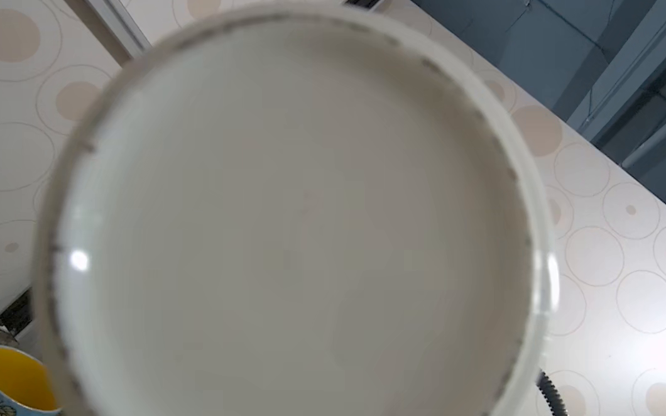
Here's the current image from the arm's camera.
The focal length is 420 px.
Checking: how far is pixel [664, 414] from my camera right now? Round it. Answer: roughly 60 centimeters
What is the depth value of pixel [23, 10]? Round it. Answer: roughly 54 centimeters
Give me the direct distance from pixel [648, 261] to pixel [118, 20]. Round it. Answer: roughly 88 centimeters
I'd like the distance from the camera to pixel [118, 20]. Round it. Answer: roughly 58 centimeters
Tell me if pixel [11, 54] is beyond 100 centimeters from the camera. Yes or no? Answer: no
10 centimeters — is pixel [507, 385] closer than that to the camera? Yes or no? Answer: yes
